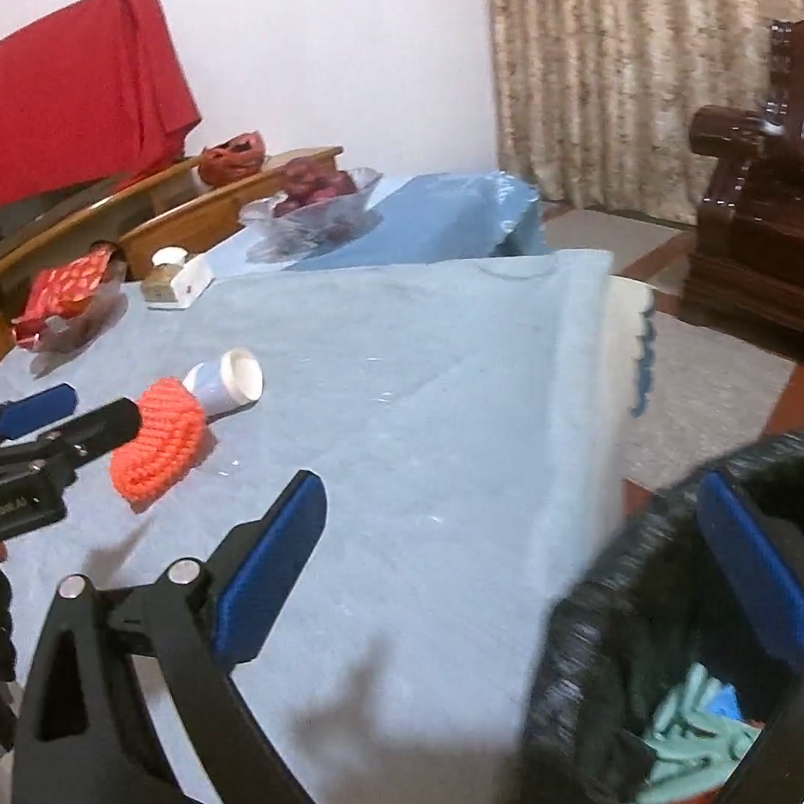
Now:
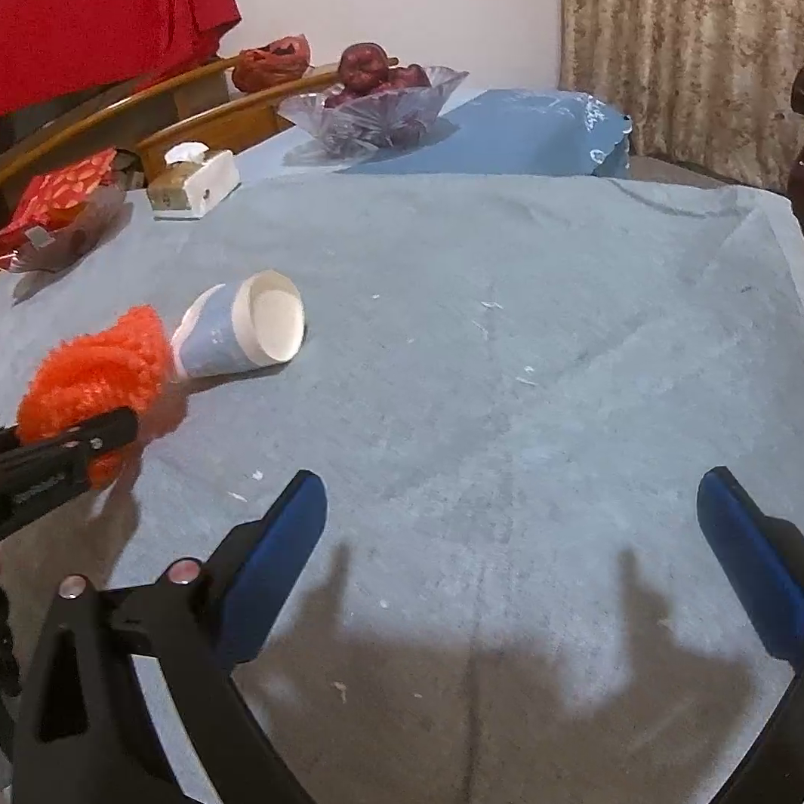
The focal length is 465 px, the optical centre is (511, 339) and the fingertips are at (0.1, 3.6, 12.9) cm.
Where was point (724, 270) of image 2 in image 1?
[526, 317]
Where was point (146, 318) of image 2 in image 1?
[174, 387]
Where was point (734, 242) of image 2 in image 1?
[539, 295]
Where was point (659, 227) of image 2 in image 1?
[495, 292]
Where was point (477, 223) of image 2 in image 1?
[376, 303]
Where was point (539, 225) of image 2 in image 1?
[415, 301]
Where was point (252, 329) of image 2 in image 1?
[235, 381]
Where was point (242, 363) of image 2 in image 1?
[230, 403]
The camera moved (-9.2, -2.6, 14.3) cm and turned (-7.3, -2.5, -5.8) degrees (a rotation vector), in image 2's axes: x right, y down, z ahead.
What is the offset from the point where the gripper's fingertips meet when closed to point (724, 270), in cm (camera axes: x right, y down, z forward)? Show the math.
Match in image 1: (526, 317)
Lens distortion: too large to triangulate
Estimated depth ≈ 26.2 cm
Right of the camera ≈ 13.1 cm
Down from the camera ≈ -4.2 cm
Offset = (right, down, depth) - fingertips = (13.1, -4.2, 26.2) - (0.1, 3.6, 12.9) = (13.0, -7.8, 13.3) cm
Between the fingers? no
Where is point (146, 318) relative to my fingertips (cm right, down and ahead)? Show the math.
Match in image 1: (174, 387)
Lens distortion: too large to triangulate
Estimated depth ≈ 19.0 cm
Right of the camera ≈ -19.4 cm
Down from the camera ≈ -1.1 cm
Offset = (right, down, depth) - fingertips = (-19.4, -1.1, 19.0) - (0.1, 3.6, 12.9) = (-19.5, -4.7, 6.1) cm
Between the fingers? no
